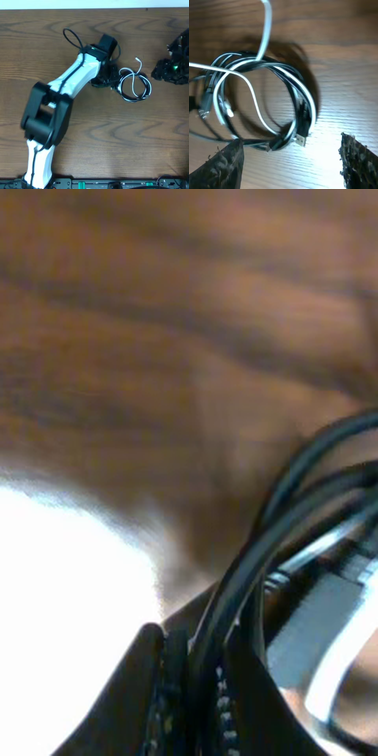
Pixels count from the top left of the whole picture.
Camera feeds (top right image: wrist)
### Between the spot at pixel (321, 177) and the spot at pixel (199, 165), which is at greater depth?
I think the spot at pixel (199, 165).

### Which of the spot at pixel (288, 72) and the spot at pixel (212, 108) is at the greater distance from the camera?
The spot at pixel (212, 108) is the more distant one.

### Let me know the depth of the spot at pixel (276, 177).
It's about 9.6 inches away.

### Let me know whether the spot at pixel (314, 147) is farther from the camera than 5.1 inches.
yes

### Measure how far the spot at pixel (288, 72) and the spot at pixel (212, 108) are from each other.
About 5.7 inches.

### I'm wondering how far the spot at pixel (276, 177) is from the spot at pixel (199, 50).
It's about 8.4 inches.

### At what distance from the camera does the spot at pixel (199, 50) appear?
About 9.6 inches from the camera.

